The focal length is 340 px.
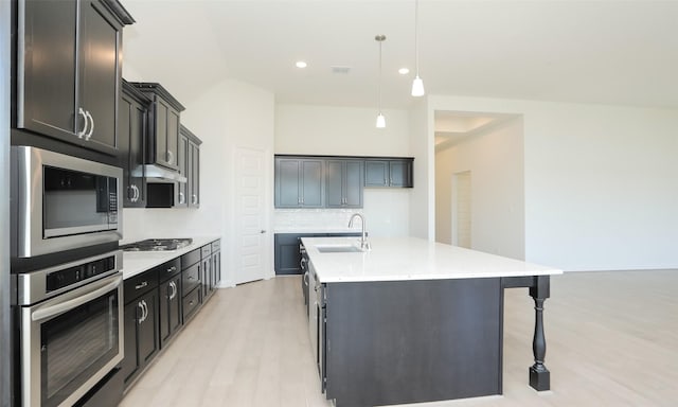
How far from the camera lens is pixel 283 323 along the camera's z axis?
11.9 feet

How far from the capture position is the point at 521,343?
10.0 ft

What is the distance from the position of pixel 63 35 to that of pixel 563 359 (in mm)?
3839

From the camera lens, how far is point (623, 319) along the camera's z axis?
12.4ft

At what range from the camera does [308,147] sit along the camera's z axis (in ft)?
22.3

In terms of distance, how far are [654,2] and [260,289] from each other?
572cm

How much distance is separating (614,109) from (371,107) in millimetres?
4810

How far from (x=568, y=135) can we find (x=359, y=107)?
4.06 meters

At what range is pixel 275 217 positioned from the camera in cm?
655

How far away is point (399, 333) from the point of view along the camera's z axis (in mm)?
2088

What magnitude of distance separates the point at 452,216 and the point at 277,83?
5.72 m

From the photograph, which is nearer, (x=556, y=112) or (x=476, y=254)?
(x=476, y=254)

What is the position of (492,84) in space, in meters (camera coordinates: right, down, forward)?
(2.52, -1.96, 5.56)

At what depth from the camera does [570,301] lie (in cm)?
447

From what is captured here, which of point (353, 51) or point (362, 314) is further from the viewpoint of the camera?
point (353, 51)

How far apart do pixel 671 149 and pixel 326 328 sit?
8.57 m

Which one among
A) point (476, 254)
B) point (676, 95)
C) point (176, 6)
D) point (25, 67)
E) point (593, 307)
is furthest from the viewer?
point (676, 95)

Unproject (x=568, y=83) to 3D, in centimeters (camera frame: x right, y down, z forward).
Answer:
(375, -197, 552)

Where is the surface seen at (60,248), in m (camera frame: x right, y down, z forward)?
(-1.15, 0.19, 1.39)

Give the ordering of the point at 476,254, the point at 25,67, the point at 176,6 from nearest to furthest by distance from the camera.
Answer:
the point at 25,67
the point at 476,254
the point at 176,6

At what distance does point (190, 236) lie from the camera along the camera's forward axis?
520 cm

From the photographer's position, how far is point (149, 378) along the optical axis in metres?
2.45

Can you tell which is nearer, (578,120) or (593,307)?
(593,307)
